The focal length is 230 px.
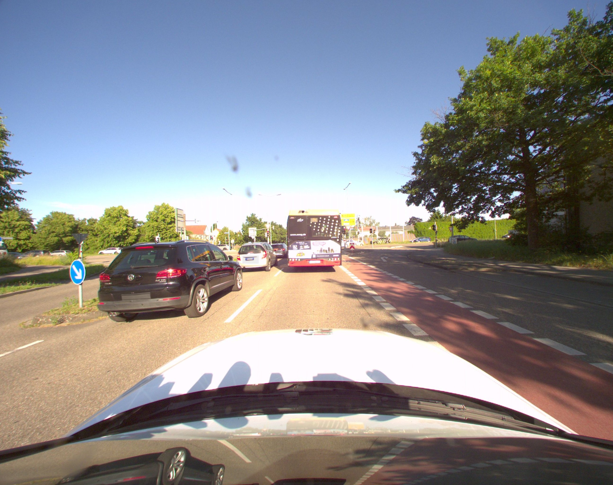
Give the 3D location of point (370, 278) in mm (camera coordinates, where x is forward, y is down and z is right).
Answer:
(9301, 1480, 2412)

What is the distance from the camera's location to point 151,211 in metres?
57.1

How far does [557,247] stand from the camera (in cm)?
1240

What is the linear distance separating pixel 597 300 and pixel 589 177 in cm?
1837

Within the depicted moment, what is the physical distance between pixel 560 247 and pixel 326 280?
1341 centimetres

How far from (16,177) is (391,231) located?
81.3 meters

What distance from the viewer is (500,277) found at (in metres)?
8.72

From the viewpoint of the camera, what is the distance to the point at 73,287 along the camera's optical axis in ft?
34.8

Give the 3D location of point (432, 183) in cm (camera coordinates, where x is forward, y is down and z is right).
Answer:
(1371, -339, 727)

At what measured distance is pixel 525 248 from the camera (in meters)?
13.3

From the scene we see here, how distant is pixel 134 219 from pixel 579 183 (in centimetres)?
8837

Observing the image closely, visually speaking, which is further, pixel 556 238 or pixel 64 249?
pixel 64 249

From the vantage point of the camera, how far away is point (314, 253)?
1065 centimetres

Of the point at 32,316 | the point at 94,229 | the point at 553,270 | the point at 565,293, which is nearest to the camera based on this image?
the point at 32,316

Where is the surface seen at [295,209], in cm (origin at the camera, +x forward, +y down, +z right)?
(1081, -145, -75)

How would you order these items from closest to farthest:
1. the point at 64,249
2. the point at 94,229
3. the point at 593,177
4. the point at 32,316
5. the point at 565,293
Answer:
the point at 32,316, the point at 565,293, the point at 593,177, the point at 94,229, the point at 64,249

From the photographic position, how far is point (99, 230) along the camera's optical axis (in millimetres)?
54874

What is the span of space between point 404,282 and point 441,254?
13.1 metres

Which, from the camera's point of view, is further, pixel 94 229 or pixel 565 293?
pixel 94 229

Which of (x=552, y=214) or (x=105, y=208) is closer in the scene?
(x=552, y=214)

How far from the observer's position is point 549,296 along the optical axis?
6009 mm

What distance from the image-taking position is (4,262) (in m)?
20.6

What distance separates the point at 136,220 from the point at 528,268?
86.3 metres
